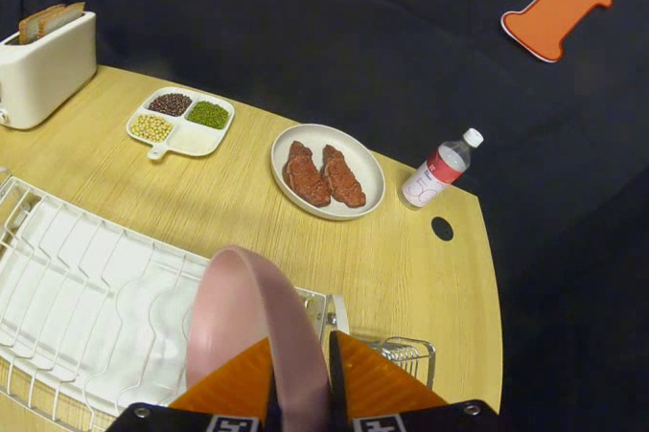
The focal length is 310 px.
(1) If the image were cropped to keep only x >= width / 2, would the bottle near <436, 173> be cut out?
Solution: no
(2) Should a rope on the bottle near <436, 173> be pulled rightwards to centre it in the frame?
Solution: no
